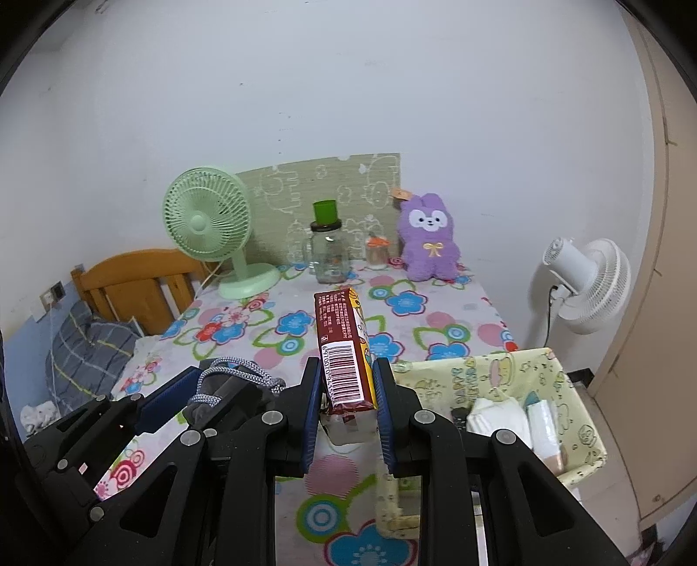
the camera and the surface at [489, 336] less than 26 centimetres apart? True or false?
False.
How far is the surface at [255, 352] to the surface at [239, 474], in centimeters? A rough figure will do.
Taking depth into account, the surface at [255, 352] and the surface at [239, 474] are 40 centimetres apart.
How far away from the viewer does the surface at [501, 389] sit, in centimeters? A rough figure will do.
Along the camera's viewing axis, the surface at [501, 389] is 25 centimetres out.
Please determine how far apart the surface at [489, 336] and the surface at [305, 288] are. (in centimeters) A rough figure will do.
distance from the surface at [489, 336] to the surface at [305, 288] is roughly 40 centimetres
